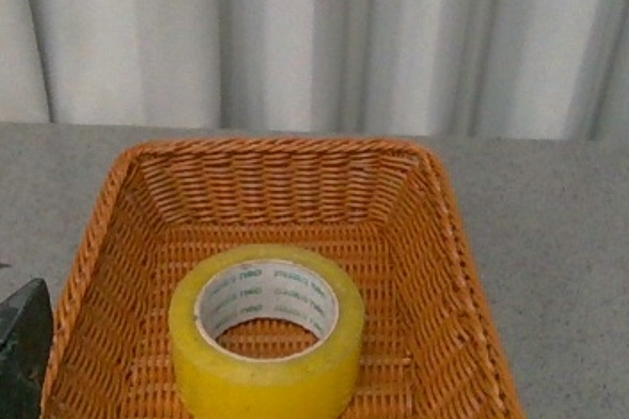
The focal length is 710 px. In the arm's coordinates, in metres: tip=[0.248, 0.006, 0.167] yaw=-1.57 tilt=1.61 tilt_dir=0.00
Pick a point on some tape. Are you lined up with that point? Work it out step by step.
Tape: pixel (268, 343)
Going straight down, the gripper lands: below the image
Error right in the image: about -0.016 m
Error up in the image: about 0.263 m
Image right, in the arm's axes = (cos(yaw), sin(yaw)) = (cos(-1.57), sin(-1.57)) = (0.001, -1.000)
Image up, in the arm's axes = (-sin(yaw), cos(yaw)) = (1.000, 0.001)
Move = error right * image right + error up * image up = -0.016 * (0.001, -1.000) + 0.263 * (1.000, 0.001) = (0.263, 0.016) m
Goal = tip + move = (0.248, 0.006) + (0.263, 0.016) = (0.511, 0.022) m
Distance to move = sqrt(0.263^2 + 0.016^2) = 0.263 m
Lined up (within 0.02 m)? 0.263 >= 0.02, so no
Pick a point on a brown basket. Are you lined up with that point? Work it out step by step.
Brown basket: pixel (97, 414)
Going straight down, the gripper lands: below the image
Error right in the image: about -0.109 m
Error up in the image: about 0.196 m
Image right, in the arm's axes = (cos(yaw), sin(yaw)) = (cos(-1.57), sin(-1.57)) = (0.001, -1.000)
Image up, in the arm's axes = (-sin(yaw), cos(yaw)) = (1.000, 0.001)
Move = error right * image right + error up * image up = -0.109 * (0.001, -1.000) + 0.196 * (1.000, 0.001) = (0.196, 0.109) m
Goal = tip + move = (0.248, 0.006) + (0.196, 0.109) = (0.444, 0.115) m
Distance to move = sqrt(0.196^2 + 0.109^2) = 0.224 m
Lined up (within 0.02 m)? 0.224 >= 0.02, so no
